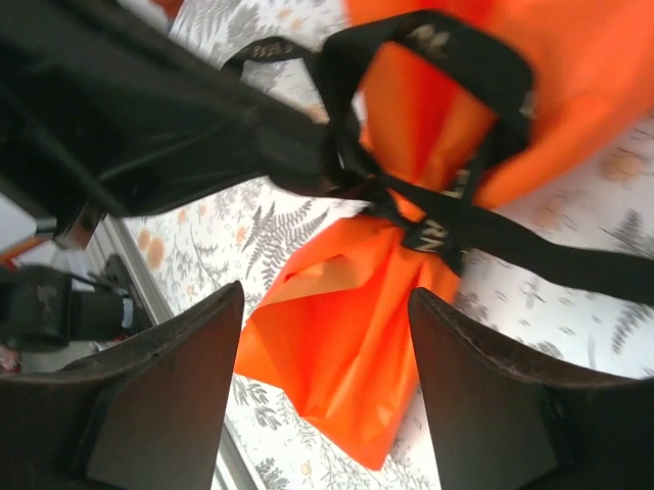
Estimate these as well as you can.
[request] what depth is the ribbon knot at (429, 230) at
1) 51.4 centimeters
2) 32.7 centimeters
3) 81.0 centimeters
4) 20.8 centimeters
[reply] 4
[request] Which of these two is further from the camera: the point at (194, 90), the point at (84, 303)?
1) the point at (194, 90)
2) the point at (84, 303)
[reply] 2
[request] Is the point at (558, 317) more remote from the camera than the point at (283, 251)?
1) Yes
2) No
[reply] 2
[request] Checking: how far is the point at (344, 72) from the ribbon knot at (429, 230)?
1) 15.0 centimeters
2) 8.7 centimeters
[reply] 2
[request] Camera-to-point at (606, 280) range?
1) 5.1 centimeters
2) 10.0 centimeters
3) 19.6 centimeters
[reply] 3
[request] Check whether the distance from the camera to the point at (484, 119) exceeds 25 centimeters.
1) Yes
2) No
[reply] 2
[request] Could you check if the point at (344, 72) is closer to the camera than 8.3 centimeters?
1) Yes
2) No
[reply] 2
